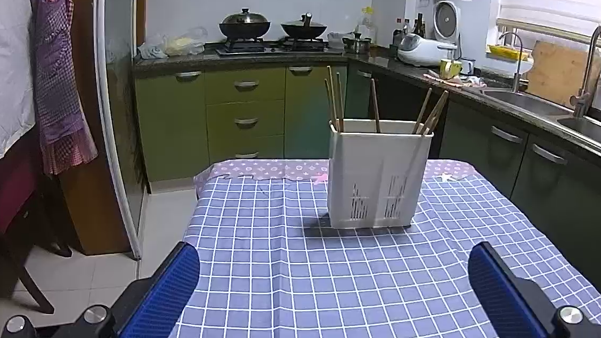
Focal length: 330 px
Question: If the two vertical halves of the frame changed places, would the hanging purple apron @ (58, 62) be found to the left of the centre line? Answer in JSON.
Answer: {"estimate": "no"}

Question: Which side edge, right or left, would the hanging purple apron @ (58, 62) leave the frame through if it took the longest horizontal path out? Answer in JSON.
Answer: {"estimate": "right"}

